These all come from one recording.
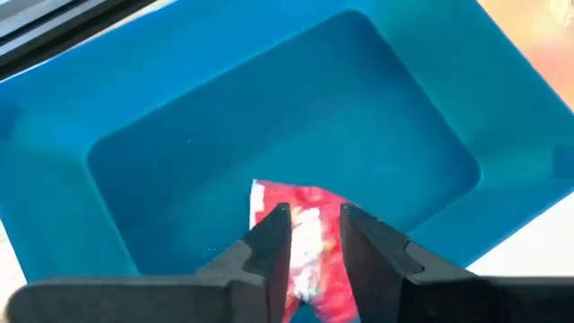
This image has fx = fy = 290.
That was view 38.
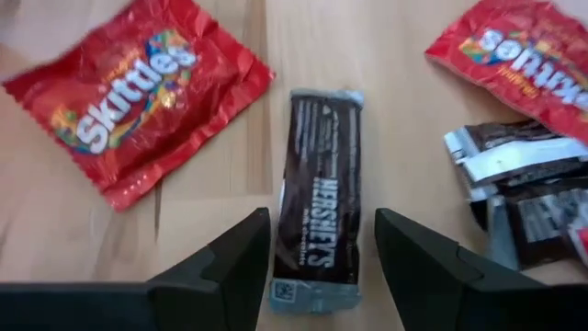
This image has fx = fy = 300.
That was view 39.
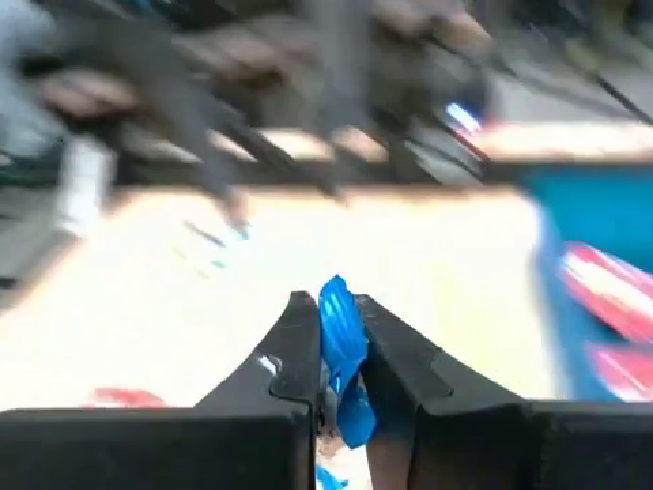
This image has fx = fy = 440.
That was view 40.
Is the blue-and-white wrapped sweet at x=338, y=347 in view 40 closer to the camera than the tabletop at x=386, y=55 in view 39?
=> yes
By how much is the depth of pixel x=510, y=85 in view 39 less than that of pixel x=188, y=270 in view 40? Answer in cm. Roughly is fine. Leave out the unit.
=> 30
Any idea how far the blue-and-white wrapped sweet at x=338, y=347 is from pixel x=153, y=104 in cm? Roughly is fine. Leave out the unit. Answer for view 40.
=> 12
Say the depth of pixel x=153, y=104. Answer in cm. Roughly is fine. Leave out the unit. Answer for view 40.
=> 16
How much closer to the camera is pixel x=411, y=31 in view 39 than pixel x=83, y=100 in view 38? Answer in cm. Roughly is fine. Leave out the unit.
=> 2
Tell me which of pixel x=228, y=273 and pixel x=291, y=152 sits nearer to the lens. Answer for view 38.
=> pixel x=228, y=273
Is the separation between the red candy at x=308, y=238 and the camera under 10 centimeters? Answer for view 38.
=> no
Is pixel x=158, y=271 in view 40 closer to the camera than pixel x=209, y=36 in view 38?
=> no
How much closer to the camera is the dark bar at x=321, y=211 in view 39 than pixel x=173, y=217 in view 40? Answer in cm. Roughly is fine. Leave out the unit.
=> 41
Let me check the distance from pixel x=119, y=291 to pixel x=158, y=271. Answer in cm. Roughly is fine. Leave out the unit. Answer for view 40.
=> 4
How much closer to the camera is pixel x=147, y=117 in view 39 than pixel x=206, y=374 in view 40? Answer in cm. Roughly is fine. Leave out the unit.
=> 21
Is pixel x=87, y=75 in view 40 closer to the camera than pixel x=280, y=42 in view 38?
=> yes
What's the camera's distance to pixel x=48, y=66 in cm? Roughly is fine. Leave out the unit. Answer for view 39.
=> 12
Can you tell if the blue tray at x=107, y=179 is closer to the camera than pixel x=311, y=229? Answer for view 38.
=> no
